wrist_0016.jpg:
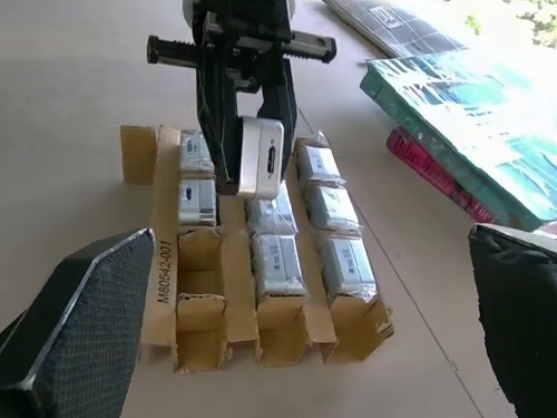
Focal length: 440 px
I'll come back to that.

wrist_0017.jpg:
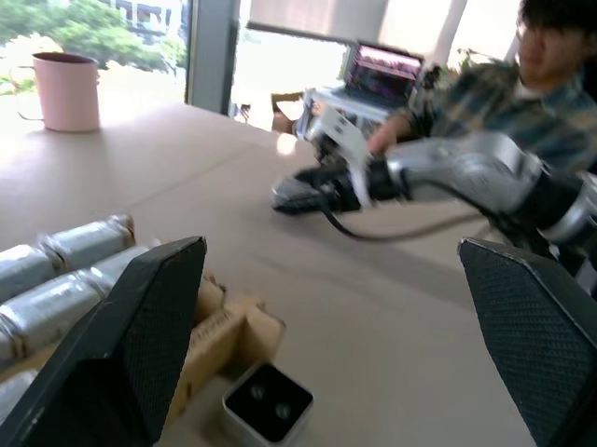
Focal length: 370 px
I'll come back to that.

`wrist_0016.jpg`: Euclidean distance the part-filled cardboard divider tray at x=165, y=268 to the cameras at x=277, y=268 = 65 millimetres.
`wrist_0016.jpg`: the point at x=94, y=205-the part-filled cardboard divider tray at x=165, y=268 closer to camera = The part-filled cardboard divider tray at x=165, y=268.
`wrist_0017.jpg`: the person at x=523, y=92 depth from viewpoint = 874 millimetres.
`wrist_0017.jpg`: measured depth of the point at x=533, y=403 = 70 millimetres.
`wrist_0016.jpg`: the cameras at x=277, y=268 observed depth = 253 millimetres.
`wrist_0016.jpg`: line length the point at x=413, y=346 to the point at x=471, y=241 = 214 millimetres.
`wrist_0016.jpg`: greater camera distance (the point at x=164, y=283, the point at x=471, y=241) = The point at x=164, y=283.
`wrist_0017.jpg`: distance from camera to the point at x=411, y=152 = 361 millimetres.
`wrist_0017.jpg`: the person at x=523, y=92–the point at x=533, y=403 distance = 1003 millimetres.
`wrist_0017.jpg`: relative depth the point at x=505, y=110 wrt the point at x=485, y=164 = 590 millimetres.
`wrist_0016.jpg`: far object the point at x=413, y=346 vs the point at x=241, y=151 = The point at x=413, y=346.
